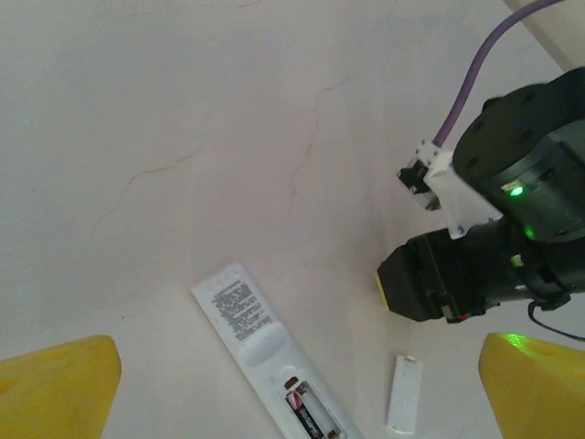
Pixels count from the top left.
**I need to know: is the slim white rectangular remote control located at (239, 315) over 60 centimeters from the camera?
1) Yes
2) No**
2

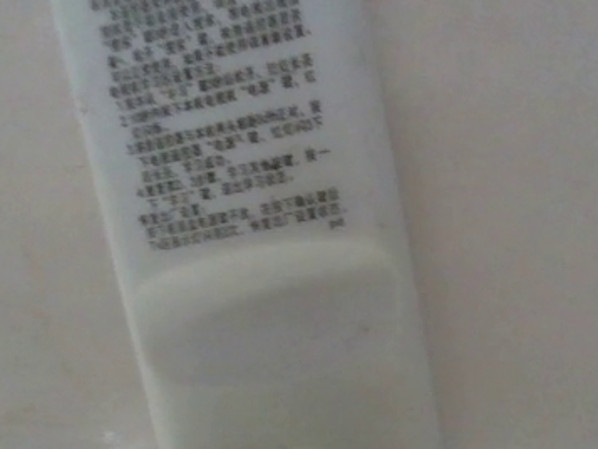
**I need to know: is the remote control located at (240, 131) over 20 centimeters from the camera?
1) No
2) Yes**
1

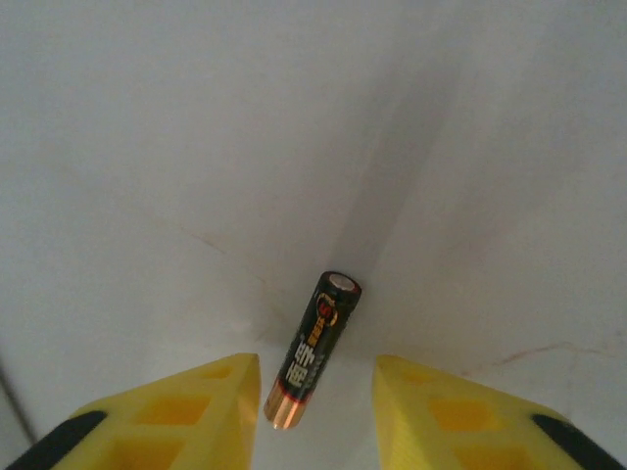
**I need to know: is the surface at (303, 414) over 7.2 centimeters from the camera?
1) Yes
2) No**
1

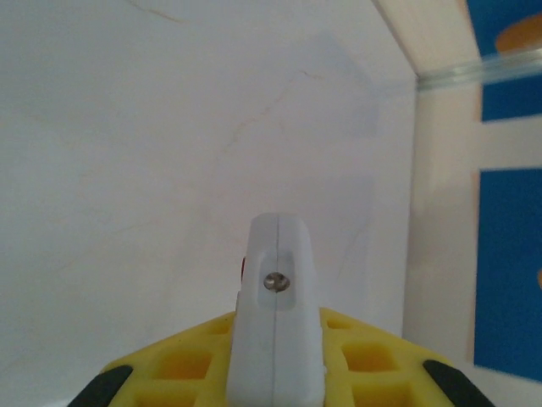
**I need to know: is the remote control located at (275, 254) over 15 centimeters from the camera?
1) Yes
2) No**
2

